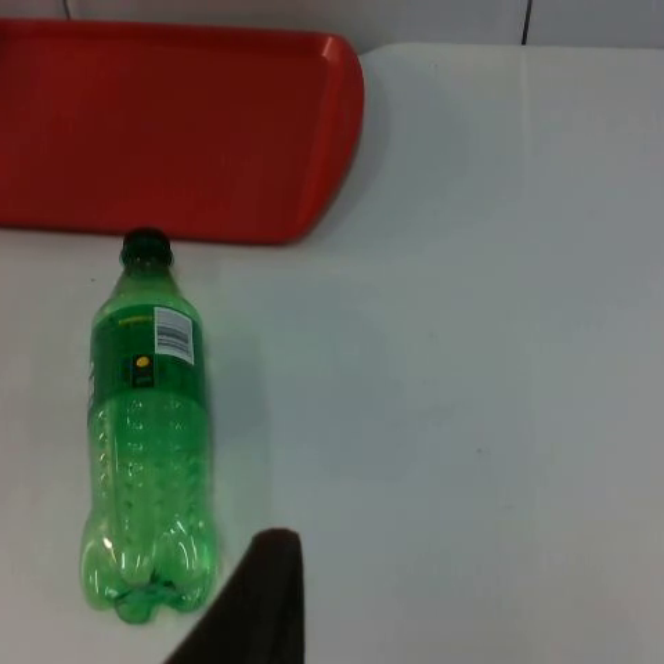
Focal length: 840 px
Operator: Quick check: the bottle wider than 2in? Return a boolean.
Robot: True
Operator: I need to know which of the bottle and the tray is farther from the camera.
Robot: The tray
